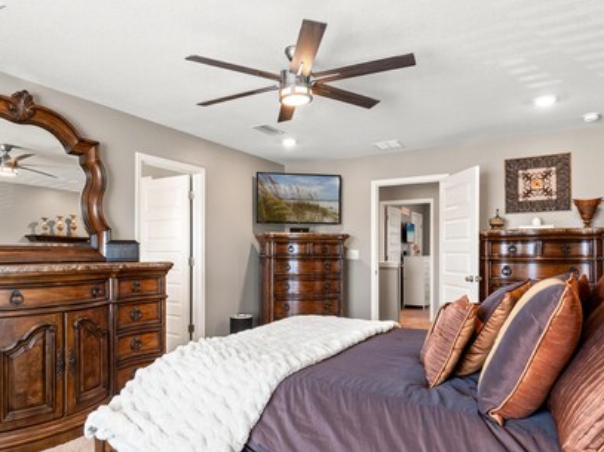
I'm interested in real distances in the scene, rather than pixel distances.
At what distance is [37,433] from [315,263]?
331 centimetres

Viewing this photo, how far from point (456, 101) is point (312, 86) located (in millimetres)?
1631

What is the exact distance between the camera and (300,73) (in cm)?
248

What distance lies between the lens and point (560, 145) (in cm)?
461

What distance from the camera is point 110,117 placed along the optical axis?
373 cm

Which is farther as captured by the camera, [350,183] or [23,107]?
[350,183]

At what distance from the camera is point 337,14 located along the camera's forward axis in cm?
232

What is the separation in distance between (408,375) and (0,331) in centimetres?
223

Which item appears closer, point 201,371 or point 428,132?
point 201,371

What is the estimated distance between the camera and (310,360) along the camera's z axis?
1.75m

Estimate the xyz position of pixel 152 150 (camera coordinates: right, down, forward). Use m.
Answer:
(-1.45, -0.72, 4.13)

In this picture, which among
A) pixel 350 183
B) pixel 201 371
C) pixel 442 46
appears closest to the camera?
pixel 201 371

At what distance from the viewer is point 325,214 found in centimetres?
582

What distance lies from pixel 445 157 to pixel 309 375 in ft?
13.8

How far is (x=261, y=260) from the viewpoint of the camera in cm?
526

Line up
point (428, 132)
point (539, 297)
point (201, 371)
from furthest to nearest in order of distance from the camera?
point (428, 132)
point (201, 371)
point (539, 297)

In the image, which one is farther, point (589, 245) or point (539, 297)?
point (589, 245)

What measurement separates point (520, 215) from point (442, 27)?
2.94 metres

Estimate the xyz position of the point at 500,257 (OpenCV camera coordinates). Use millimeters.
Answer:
(1893, 304, 4306)

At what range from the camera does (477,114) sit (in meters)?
4.06

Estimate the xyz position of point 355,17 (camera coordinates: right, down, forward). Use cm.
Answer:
(28, -110, 236)

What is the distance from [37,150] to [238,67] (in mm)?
1868

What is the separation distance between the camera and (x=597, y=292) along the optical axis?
1.65 meters
